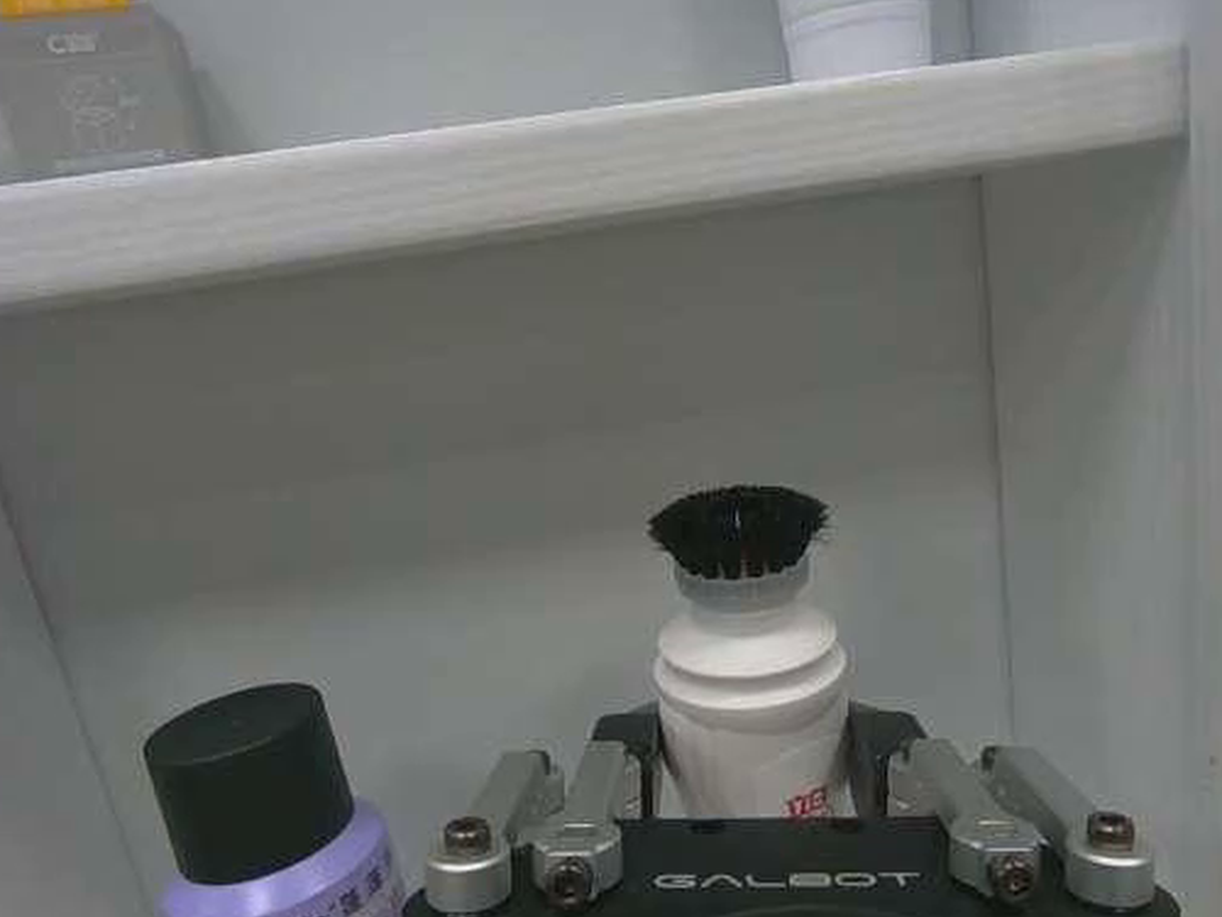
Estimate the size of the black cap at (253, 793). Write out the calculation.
Actual size ~ 3.8 cm
Edges: (223, 698), (277, 869)
Size in the image = sqrt((277 - 223)**2 + (869 - 698)**2) = 179 px
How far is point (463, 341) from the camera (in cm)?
25.8
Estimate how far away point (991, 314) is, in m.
0.278
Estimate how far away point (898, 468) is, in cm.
28.7
